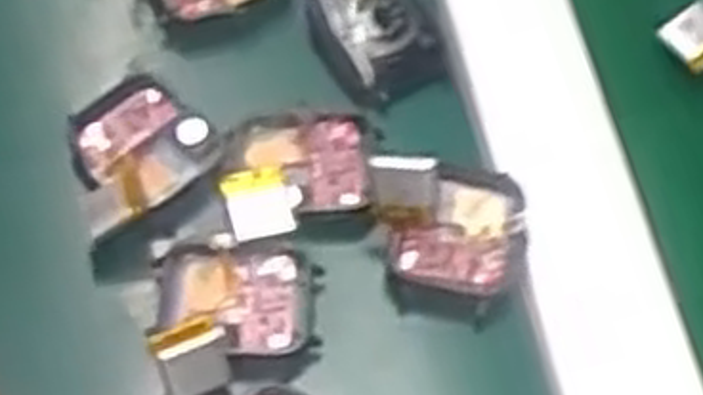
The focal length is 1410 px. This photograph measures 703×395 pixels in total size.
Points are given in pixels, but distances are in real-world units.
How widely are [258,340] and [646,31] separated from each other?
168 millimetres

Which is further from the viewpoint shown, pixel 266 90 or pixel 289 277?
pixel 266 90

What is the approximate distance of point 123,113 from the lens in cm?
42.9

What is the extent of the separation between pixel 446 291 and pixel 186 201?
0.081 m

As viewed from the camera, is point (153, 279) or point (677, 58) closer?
point (153, 279)

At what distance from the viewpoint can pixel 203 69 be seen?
0.453 m

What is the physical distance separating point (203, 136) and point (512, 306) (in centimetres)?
10.6

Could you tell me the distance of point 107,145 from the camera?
16.82 inches

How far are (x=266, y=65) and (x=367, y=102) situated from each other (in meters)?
0.037

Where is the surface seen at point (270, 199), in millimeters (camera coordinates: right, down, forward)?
(-23, 1, 406)

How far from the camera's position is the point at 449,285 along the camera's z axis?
409mm

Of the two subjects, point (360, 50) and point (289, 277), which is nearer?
point (289, 277)

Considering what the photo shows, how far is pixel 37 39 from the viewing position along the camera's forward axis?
1.520 ft

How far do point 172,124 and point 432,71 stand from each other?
84 mm

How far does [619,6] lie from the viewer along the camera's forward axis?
46.6cm

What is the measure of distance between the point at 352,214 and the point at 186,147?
56mm

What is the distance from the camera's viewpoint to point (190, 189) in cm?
41.7

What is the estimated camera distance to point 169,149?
429 millimetres

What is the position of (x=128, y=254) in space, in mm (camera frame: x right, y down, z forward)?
(-65, 17, 413)

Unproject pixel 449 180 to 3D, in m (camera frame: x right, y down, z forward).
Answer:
(0.029, -0.005, 0.425)

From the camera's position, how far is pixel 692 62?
45.6cm
